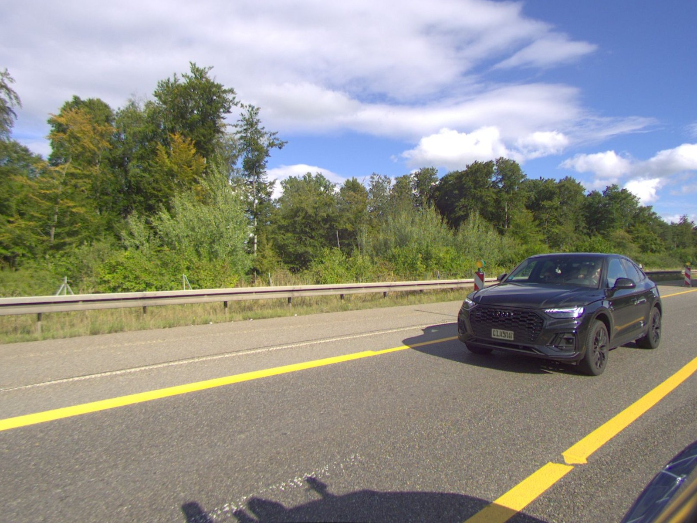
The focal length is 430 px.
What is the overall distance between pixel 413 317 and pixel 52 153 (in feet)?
215

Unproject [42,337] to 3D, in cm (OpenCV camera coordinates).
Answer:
(-570, 136, 782)

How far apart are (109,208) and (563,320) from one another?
6169 centimetres

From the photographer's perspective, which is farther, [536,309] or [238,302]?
[238,302]

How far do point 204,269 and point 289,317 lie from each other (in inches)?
516

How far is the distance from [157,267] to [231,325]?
10.6 metres

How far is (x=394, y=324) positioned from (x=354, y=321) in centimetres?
93

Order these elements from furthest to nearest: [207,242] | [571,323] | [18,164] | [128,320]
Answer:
[18,164], [207,242], [128,320], [571,323]

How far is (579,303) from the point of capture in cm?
557

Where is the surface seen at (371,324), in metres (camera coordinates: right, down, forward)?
(0.51, 1.36, 9.74)

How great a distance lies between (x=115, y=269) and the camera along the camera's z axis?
16.8 meters

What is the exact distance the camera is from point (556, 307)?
5857mm

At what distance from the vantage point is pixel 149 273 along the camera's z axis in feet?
57.7

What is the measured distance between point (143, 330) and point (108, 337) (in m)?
0.83

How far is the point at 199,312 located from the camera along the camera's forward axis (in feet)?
32.6

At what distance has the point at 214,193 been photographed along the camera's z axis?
2981cm

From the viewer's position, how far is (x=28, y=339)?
7.55 metres

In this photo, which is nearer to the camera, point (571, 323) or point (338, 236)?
point (571, 323)

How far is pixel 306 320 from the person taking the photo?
33.5ft

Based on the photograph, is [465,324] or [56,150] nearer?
[465,324]

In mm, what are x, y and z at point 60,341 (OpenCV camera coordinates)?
(-5004, 1344, 7292)

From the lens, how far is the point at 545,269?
8.36 m

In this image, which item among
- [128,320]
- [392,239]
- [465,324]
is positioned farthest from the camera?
[392,239]
